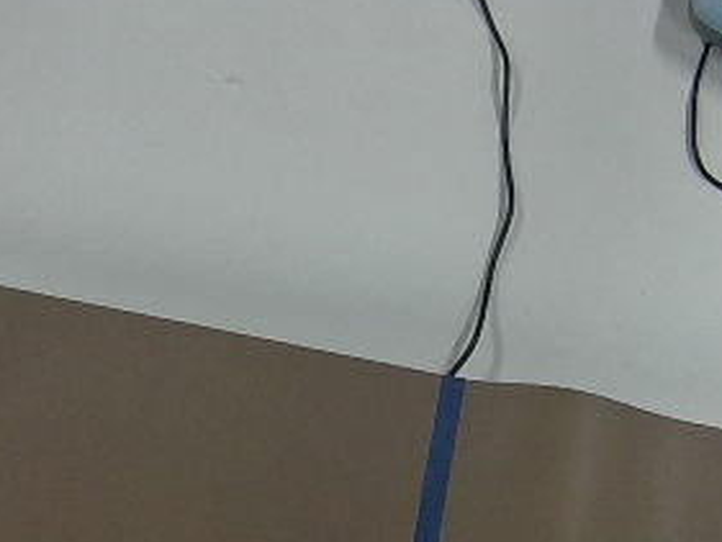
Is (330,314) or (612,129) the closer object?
(330,314)

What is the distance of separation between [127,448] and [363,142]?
0.867 feet

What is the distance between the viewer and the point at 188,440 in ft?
1.613

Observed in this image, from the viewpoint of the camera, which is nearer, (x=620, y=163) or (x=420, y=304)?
(x=420, y=304)

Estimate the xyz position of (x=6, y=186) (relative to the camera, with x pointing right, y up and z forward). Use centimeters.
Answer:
(-19.3, 4.6, 66.4)

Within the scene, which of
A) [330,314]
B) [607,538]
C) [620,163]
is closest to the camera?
[607,538]

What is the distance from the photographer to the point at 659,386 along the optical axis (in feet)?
2.052

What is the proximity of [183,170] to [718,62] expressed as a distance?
32.3cm

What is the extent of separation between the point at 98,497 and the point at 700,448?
250 millimetres

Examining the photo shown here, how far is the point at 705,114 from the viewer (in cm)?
70.5

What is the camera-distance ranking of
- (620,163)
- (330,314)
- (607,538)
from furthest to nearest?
(620,163)
(330,314)
(607,538)

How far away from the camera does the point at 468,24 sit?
0.727 metres

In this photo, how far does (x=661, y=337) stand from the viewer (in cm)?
63.8

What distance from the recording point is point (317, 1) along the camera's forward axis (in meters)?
0.730

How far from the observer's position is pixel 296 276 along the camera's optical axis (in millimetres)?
646

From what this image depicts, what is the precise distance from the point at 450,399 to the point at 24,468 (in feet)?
0.583

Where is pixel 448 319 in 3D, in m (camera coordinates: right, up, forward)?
(0.047, -0.026, 0.638)

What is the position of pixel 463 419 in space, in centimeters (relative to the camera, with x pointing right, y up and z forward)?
(4.3, -6.3, 50.0)

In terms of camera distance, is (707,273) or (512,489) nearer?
(512,489)

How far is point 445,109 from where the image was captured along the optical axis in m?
0.699

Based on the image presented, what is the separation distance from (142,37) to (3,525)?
1.106ft

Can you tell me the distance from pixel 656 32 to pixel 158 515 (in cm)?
43.6

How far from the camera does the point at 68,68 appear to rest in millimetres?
700
